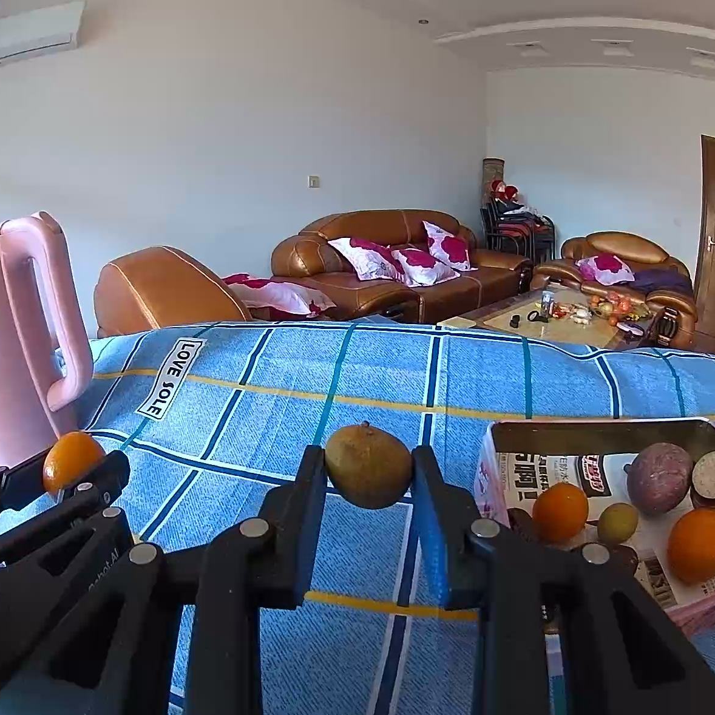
**Question:** Okay, so there's the brownish-green round fruit near (x=368, y=466). Is the orange near (x=561, y=513) farther from the camera than that, or closer?
**Answer:** Farther

**Question:** in this photo, which way does the orange near (x=561, y=513) have to slide to end up at the brownish-green round fruit near (x=368, y=466): right or left?
**Answer:** Left

**Question:** Is the brownish-green round fruit near (x=368, y=466) narrow enough to fit between gripper fingers opened all the way to 4 cm?
**Answer:** Yes

